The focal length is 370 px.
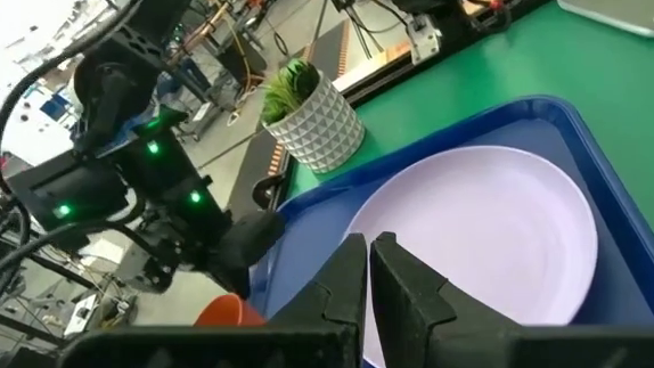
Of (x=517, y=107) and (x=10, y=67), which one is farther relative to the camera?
(x=10, y=67)

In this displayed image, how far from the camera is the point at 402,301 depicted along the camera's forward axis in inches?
2.73

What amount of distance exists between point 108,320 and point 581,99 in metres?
3.64

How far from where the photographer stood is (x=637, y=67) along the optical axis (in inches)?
15.34

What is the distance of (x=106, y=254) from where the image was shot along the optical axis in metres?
3.56

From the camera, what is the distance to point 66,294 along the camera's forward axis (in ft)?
11.56

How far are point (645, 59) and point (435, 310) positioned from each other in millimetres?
489

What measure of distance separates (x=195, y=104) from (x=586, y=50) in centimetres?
556.9

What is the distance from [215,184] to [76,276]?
4.812ft

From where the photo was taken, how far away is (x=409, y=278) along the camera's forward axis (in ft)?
0.24

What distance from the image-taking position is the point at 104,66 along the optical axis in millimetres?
302

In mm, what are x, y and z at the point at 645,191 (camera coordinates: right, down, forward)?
(271, 7, 306)

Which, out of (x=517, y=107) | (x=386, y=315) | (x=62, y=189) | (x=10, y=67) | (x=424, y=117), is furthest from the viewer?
(x=10, y=67)

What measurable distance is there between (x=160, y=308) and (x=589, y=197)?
3133 mm

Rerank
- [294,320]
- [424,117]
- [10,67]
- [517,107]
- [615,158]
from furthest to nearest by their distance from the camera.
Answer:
[10,67] → [424,117] → [517,107] → [615,158] → [294,320]

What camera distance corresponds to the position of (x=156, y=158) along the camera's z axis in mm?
333

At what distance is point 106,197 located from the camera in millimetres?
317

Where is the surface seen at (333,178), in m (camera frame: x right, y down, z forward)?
(0.010, -0.009, 0.579)

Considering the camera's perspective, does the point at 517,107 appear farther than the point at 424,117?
No

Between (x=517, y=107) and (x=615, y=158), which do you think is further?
(x=517, y=107)

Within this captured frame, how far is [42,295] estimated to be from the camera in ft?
12.02

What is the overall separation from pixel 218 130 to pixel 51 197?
489.0cm

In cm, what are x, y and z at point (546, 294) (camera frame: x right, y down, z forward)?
(17.7, 8.9, 29.2)
